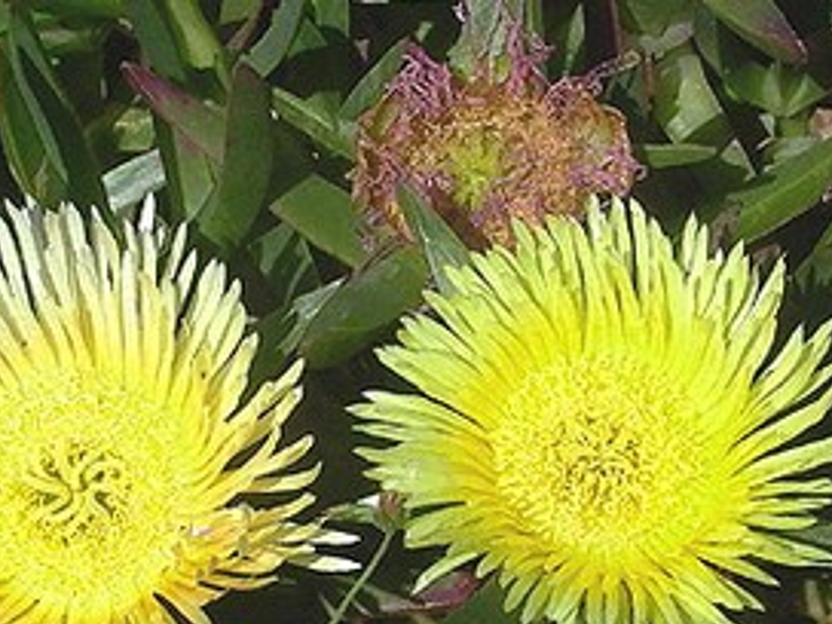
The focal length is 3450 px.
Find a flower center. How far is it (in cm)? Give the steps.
Location: (74, 494)
Endpoints: (19, 386), (133, 604)
Span in pixels = sqrt((133 - 19)^2 + (604 - 386)^2) = 246 px
True span ≈ 3.9 cm
Depth = focal length * true span / span in pixels = 3450 * 3.9 / 246 = 54.7 cm
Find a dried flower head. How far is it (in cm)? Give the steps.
Location: (487, 145)
Endpoints: (359, 151), (625, 142)
Span in pixels = sqrt((625 - 359)^2 + (151 - 142)^2) = 266 px
True span ≈ 4.2 cm
Depth = focal length * true span / span in pixels = 3450 * 4.2 / 266 = 54.5 cm
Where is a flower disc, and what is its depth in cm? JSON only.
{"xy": [53, 466], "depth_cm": 55.1}
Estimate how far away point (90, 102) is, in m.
0.618
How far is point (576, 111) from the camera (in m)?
0.546
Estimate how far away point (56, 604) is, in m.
0.538
